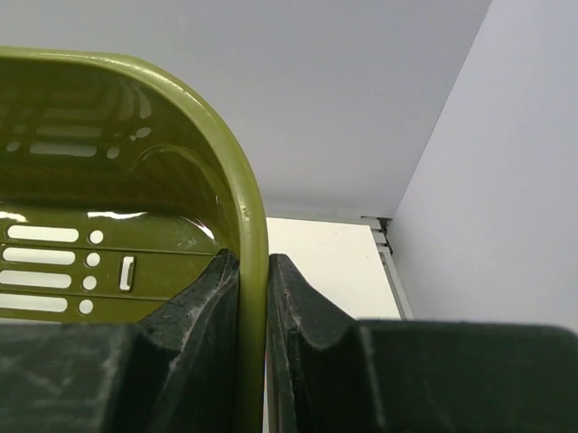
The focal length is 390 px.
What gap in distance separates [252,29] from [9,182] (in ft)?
1.000

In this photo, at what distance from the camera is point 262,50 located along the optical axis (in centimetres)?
45.3

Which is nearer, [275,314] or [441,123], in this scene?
[275,314]

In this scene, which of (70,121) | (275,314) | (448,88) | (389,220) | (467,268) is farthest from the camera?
(389,220)

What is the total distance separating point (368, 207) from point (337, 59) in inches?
9.54

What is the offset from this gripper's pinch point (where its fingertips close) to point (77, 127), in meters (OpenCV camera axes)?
(-0.098, -0.065, 0.048)

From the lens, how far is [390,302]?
46.2 cm

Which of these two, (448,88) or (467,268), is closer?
(467,268)

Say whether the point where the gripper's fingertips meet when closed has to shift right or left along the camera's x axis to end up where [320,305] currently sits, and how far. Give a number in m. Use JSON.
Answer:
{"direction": "right", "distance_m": 0.021}

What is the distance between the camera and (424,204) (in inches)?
21.36

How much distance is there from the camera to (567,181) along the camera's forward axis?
329 millimetres

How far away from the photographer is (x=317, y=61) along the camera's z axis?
1.530ft

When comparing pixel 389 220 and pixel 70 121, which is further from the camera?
pixel 389 220

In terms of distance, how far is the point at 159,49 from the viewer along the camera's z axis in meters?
0.437

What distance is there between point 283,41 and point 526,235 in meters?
0.321

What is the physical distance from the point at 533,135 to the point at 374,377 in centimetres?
40.7

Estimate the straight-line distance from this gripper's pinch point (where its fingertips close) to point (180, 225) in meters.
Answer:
0.127

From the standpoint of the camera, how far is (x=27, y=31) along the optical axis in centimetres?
40.7

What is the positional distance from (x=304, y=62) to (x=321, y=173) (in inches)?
6.48

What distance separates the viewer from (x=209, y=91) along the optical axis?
0.481 m

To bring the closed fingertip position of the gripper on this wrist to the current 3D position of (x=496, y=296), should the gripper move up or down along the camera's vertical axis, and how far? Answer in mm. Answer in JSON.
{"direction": "down", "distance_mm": 60}

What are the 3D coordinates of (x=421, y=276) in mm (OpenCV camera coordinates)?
(174, 79, 529)

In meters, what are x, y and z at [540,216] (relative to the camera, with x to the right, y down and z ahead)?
(0.216, 0.000, 0.351)

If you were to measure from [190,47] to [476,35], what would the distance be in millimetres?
328

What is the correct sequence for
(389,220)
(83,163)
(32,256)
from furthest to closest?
(389,220), (32,256), (83,163)

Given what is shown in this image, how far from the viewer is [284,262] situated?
130 mm

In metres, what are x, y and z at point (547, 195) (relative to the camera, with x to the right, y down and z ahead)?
(0.218, -0.018, 0.345)
